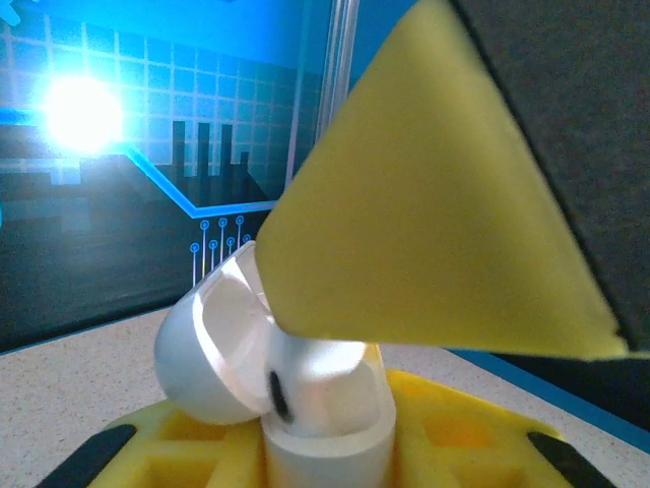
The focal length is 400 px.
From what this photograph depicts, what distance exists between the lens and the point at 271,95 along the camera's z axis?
702 mm

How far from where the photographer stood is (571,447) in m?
0.056

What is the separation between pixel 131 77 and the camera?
53.0 centimetres

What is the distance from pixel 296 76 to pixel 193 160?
25.3cm

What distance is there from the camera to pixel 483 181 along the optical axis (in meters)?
0.031

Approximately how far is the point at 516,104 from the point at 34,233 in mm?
609

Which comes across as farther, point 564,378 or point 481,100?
point 564,378

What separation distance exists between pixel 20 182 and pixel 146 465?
55.4 centimetres

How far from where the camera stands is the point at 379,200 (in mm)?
38

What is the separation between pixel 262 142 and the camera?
720 mm

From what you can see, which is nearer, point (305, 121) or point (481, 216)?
point (481, 216)

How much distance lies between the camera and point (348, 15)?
28.67 inches

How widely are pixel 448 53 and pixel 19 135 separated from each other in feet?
1.892

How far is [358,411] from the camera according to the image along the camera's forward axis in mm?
60

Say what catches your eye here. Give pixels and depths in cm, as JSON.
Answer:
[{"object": "white charging case", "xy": [330, 438], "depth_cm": 5.6}, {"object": "earbud", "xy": [306, 371], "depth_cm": 6.2}]

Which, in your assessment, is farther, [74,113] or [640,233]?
[74,113]

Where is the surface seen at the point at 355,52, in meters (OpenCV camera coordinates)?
(0.059, -0.363, 0.748)

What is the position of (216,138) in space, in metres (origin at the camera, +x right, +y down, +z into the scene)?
(-0.178, -0.172, 0.651)
